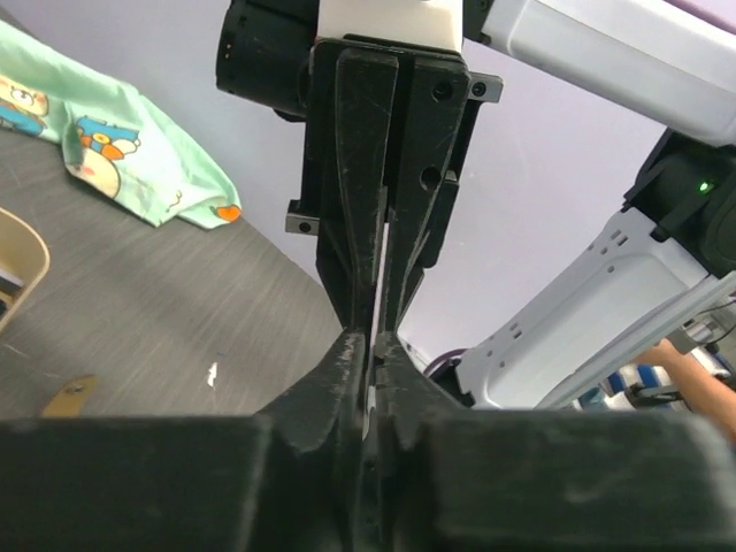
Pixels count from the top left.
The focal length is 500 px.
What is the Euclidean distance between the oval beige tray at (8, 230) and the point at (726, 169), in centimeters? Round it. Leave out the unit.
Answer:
47
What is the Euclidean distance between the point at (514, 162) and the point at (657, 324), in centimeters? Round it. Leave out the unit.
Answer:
32
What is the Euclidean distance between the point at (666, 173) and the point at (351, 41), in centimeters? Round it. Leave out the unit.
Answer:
27
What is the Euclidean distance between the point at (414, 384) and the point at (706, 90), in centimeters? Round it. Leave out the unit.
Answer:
29
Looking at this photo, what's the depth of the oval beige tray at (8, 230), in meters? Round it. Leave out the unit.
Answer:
0.33
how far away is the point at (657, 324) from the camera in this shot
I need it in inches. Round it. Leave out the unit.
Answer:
15
